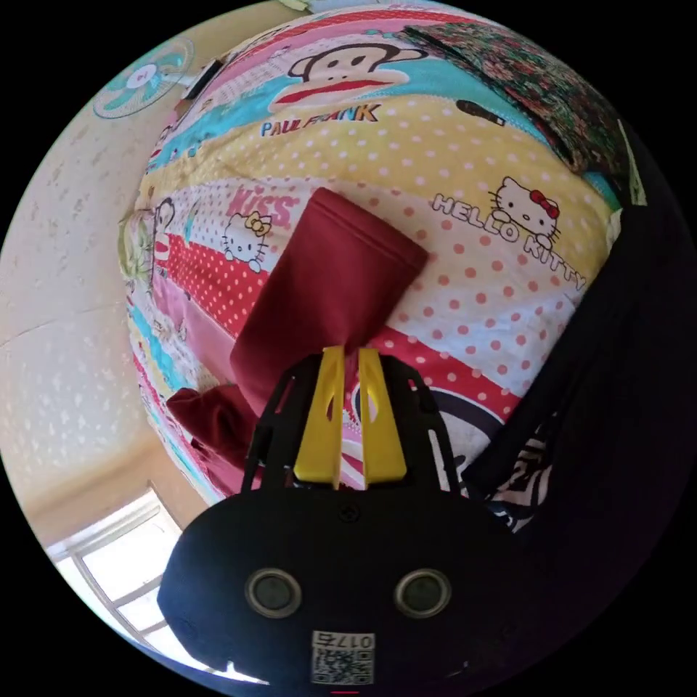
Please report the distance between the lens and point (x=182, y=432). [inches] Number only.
21.9
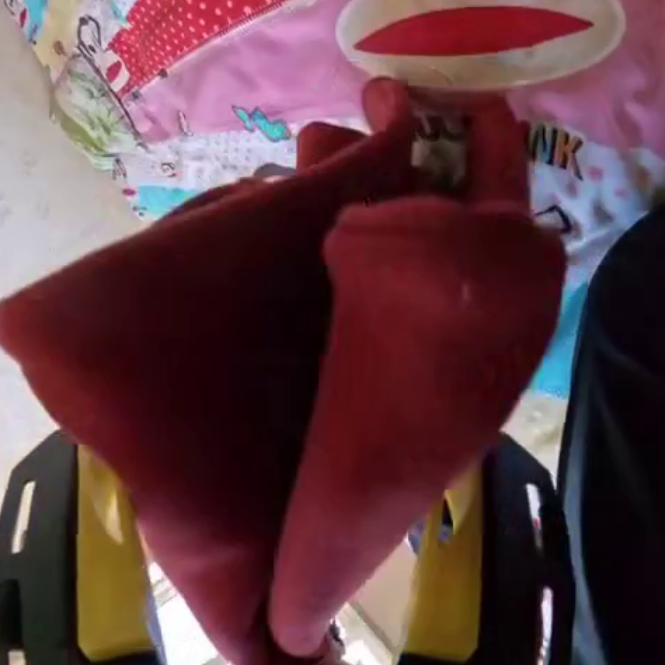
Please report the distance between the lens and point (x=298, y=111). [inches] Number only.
13.5
